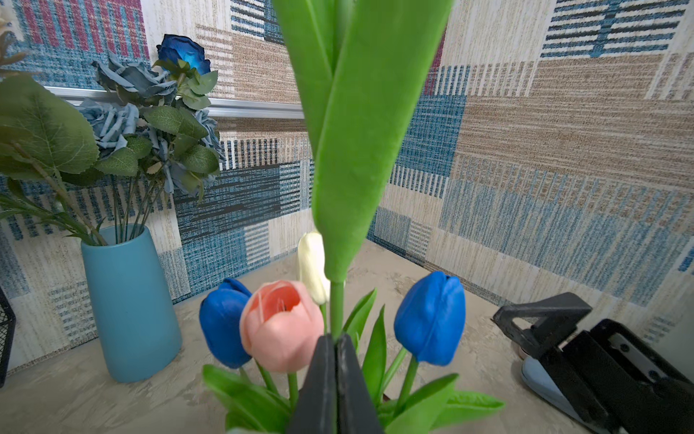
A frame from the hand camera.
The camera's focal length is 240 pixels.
Operator: Can you tell how far the surface at (260, 45) is from the camera? Give it in centimetres. Digits only.
Robot: 52
Operator: 5cm: is the surface at (397, 148) farther than that from the camera?
Robot: yes
Operator: Range to the surface at (86, 315)? Give it in centimetres. Digits only.
Robot: 44
Operator: Need depth of the surface at (71, 357) from the camera. Give it in centimetres. Digits only.
Robot: 40
Operator: What depth does the camera see the surface at (449, 247) at? Give it in centimetres. Digits only.
Robot: 70
Operator: How much is the distance from the surface at (86, 315) to the surface at (167, 306)? Give it in centimetres. Digits only.
Robot: 20
Operator: Which has the larger depth value, the surface at (167, 306) or the surface at (384, 153)?
Robot: surface at (167, 306)
Operator: How much is the distance from the surface at (71, 357) to the surface at (384, 153)? Give it in centimetres. Digits only.
Robot: 61
